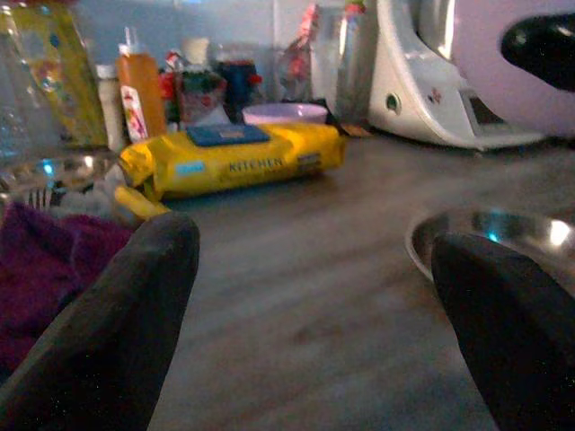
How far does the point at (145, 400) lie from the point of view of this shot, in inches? 2.7
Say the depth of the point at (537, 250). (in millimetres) 275
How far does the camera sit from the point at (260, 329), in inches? 8.6
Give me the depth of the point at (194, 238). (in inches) 3.8
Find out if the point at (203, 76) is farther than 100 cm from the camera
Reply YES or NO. NO
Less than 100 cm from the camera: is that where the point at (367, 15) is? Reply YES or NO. YES
